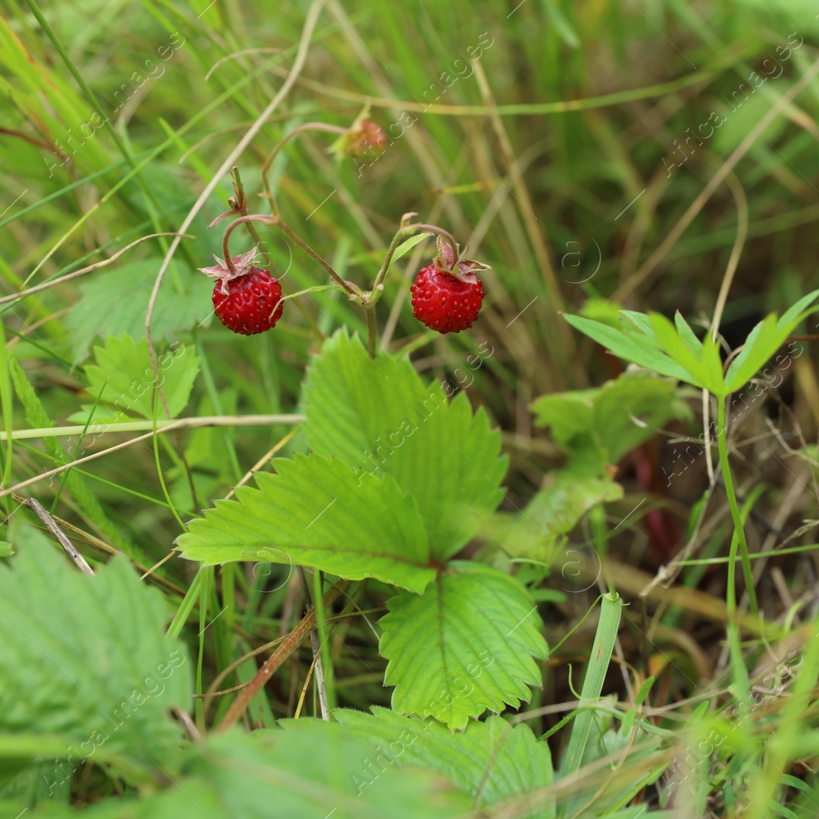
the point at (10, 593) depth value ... 5 inches
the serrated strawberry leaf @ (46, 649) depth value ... 5 inches
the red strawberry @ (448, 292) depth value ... 7 inches
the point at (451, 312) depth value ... 7 inches
